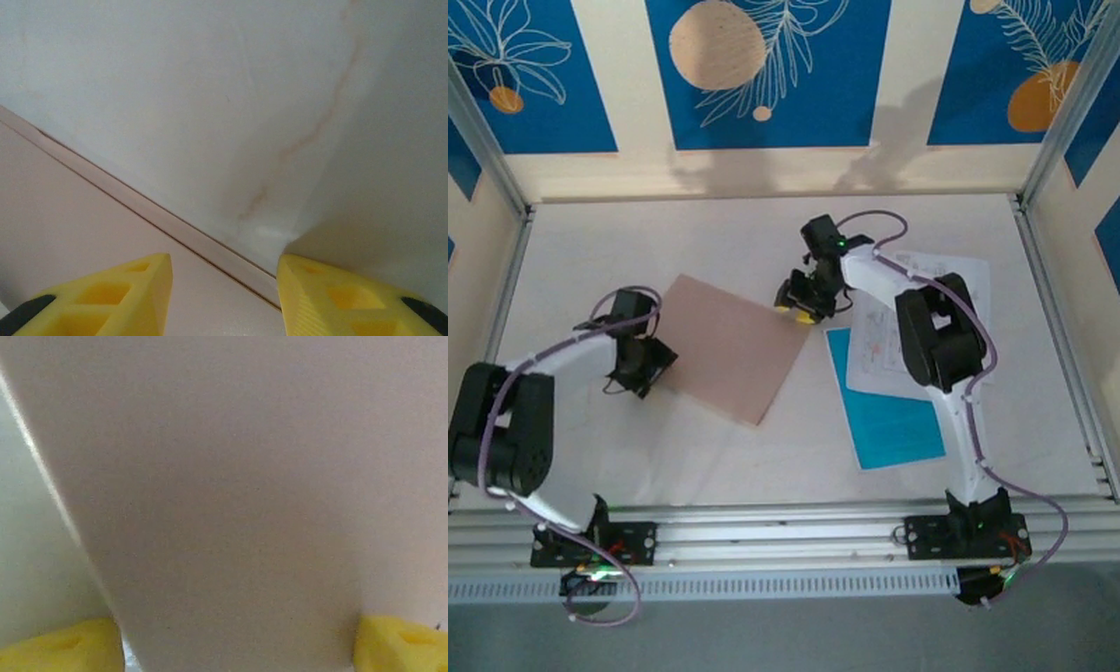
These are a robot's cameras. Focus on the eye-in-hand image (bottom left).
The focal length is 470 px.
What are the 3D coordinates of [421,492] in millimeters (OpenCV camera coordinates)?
(43, -3, 99)

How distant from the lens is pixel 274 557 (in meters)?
0.094

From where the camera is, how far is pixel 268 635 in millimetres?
99

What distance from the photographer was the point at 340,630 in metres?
0.104

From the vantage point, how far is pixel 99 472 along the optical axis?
0.260 feet

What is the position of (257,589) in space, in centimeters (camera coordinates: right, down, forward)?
(0.7, 1.7, 9.5)

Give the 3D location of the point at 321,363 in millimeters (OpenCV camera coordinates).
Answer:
(18, -26, 83)

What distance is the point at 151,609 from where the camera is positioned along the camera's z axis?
0.090 m

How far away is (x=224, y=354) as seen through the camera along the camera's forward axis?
79mm

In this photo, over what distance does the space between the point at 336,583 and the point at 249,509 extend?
27 millimetres

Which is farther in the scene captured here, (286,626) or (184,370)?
(286,626)

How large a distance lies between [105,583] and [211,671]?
0.100 ft

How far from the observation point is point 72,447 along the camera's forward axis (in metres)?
0.076

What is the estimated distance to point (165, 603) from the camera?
91mm

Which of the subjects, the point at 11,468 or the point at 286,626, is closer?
the point at 11,468

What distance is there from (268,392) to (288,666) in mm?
60

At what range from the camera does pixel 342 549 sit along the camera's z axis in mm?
98

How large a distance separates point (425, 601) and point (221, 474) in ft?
0.194

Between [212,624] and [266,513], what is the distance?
25mm

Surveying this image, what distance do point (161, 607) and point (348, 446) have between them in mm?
48
